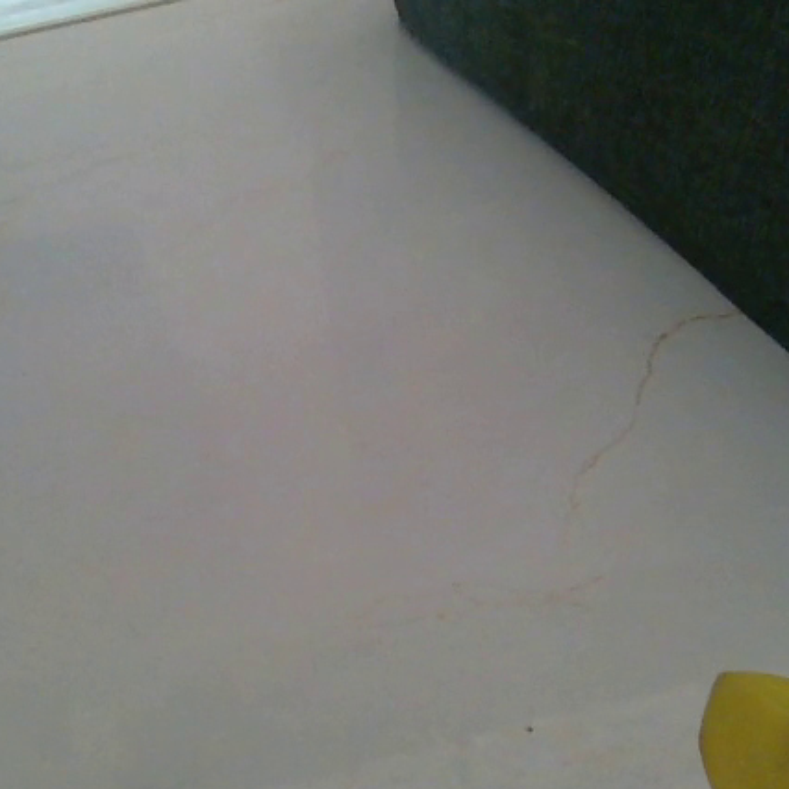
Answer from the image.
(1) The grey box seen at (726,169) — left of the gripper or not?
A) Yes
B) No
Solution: B
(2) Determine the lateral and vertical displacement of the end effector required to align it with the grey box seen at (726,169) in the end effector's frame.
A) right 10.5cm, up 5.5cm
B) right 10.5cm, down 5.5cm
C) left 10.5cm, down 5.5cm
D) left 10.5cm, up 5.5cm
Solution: A
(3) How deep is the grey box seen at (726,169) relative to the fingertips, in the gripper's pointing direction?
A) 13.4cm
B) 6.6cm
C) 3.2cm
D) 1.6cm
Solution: A
